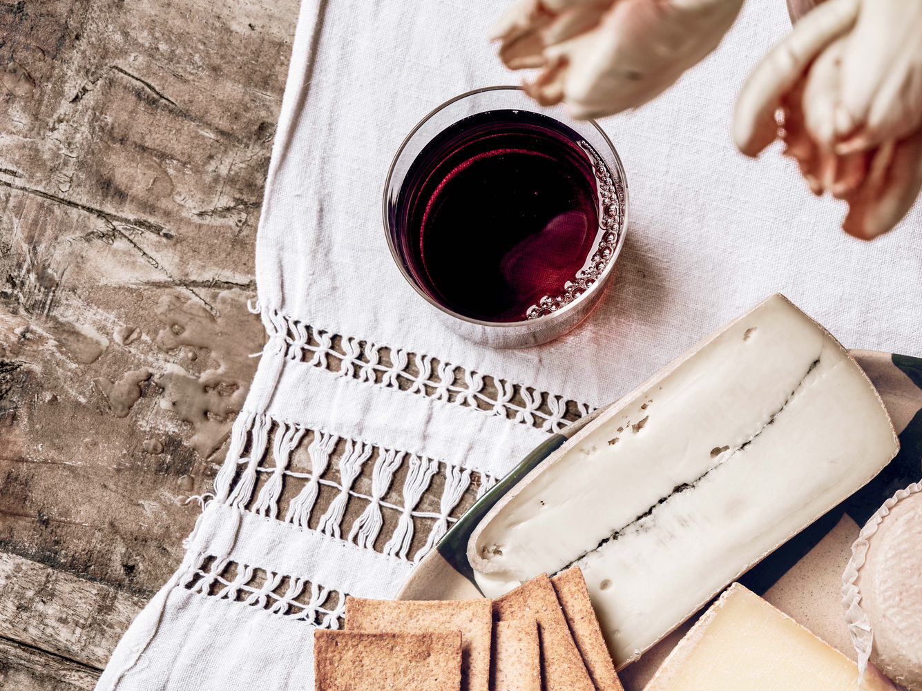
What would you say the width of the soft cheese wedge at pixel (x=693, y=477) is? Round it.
7 centimeters

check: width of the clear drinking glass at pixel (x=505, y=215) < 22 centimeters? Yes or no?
Yes

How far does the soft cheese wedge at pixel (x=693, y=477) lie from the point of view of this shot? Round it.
48 centimeters

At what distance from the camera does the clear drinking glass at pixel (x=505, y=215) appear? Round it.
49 centimeters

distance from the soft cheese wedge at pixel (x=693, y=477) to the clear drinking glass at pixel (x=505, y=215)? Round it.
12 centimeters

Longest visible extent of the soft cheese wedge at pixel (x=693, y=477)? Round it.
15 centimeters

